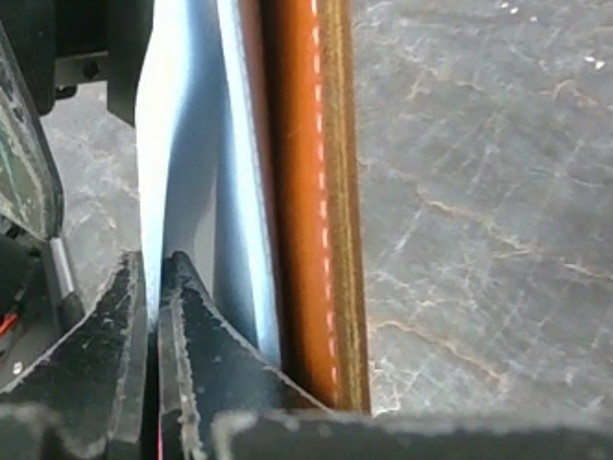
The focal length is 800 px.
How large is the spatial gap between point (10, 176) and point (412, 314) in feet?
0.677

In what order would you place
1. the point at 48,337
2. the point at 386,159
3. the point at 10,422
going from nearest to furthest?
the point at 10,422, the point at 386,159, the point at 48,337

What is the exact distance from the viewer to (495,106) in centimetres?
36.5

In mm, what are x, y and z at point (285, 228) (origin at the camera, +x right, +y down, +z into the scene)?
(-3, 0, 106)

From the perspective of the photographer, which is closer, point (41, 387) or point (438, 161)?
point (41, 387)

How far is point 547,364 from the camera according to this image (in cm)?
29.5

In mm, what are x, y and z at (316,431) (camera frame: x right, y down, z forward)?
(0, 9, 35)

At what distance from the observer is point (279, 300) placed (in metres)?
0.106

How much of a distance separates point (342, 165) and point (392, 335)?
253 mm

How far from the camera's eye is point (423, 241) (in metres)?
0.355

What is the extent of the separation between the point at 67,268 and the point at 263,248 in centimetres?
46.6

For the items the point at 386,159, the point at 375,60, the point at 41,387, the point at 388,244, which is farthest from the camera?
the point at 375,60

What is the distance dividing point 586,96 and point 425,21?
4.40 inches

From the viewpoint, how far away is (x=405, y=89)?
407 mm

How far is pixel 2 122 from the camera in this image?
163mm

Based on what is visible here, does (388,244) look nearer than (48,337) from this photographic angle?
Yes

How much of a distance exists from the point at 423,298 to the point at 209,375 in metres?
0.257

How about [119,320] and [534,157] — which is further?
[534,157]

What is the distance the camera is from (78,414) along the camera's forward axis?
2.95 inches

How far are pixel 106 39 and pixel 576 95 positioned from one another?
0.199 metres

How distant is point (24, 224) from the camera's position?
16.8 cm

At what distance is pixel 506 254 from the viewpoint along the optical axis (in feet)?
1.070

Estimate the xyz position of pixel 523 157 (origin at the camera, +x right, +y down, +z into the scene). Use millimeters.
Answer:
(86, -30, 343)
